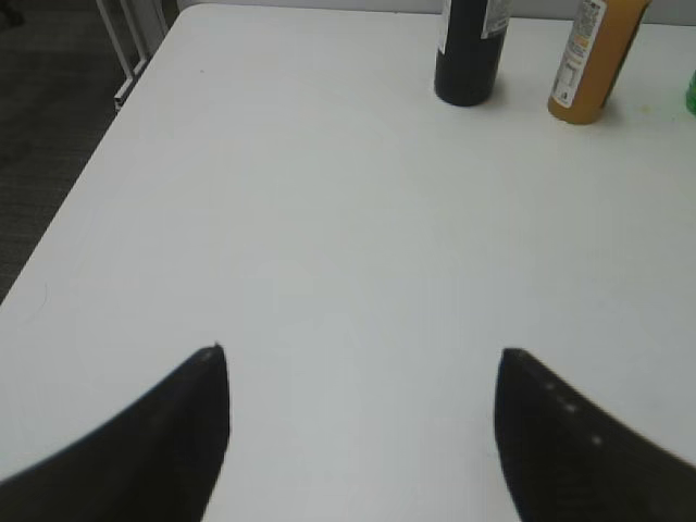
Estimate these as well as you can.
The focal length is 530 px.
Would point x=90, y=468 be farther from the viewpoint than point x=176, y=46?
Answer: no
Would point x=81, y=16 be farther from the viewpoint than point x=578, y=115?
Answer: yes
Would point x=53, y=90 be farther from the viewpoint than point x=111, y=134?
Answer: yes
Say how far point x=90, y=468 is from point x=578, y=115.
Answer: 52.1 centimetres
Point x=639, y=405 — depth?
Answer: 33.1 centimetres
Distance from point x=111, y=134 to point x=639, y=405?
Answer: 48.0 centimetres
